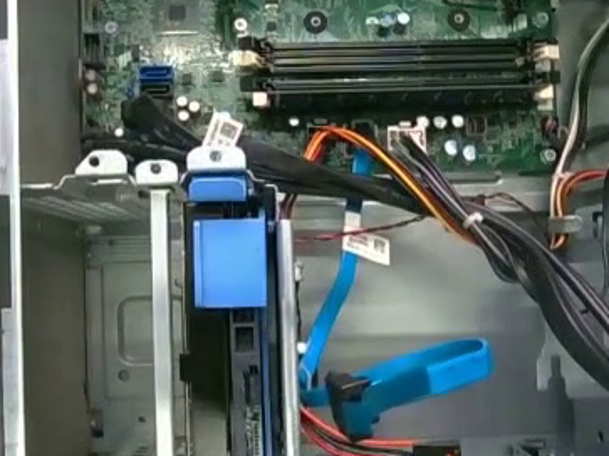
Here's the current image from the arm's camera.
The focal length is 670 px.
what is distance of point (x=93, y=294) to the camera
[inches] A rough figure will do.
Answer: Its depth is about 14 in.
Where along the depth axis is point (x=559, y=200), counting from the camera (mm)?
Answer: 327 mm.
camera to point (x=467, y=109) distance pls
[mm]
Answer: Close to 346 mm.
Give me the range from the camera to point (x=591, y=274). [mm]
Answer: I'd estimate 295 mm.
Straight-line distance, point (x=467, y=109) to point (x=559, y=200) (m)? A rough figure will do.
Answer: About 0.07 m, straight-line.
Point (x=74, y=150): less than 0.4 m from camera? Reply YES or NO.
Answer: YES
